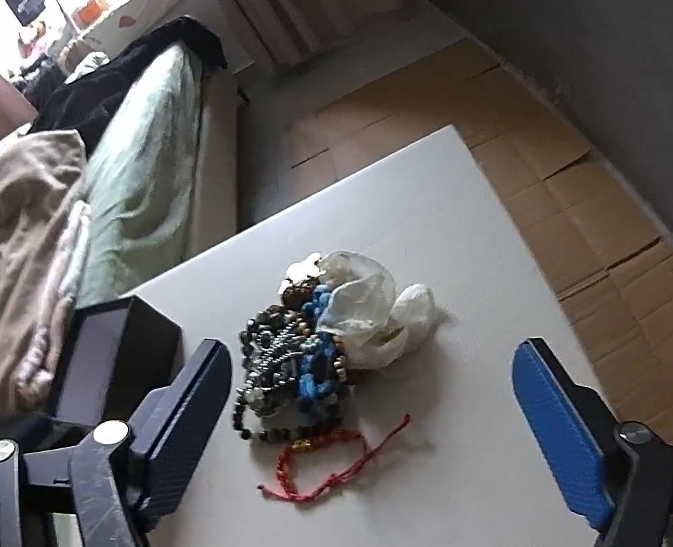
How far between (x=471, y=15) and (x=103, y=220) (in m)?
1.117

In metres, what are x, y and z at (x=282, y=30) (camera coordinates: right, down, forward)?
(-0.212, -0.877, 1.372)

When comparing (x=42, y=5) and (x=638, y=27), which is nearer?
(x=638, y=27)

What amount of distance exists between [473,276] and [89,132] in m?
0.979

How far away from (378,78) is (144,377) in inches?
47.96

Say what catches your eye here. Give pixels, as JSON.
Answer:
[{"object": "cord bracelet", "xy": [329, 464]}]

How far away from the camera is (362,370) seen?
10.27 inches

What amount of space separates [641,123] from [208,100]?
110.0 cm

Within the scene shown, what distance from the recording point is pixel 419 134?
3.388 ft

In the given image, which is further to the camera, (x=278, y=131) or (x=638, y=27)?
(x=278, y=131)

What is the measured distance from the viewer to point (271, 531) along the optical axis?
0.749 ft

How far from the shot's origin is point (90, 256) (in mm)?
562

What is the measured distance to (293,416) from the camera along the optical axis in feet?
0.872

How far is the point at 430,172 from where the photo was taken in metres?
0.317

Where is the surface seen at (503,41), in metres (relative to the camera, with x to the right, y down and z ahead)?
(0.435, -0.605, 0.942)

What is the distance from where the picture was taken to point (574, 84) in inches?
27.66

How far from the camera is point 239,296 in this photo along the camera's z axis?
0.350 m

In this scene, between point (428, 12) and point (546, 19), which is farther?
point (428, 12)
